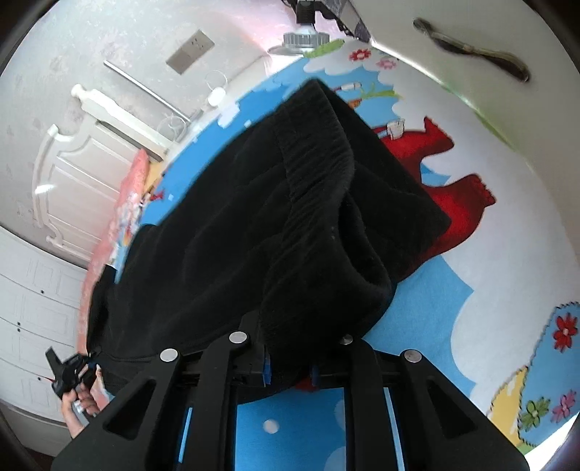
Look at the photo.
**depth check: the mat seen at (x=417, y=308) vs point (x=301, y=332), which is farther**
mat seen at (x=417, y=308)

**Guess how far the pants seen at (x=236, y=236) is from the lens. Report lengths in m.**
0.151

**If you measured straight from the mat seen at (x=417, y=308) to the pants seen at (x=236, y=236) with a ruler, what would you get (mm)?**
126

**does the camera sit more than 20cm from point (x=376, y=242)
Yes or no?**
No

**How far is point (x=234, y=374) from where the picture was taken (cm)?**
6.4

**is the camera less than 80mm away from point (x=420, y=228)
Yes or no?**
No

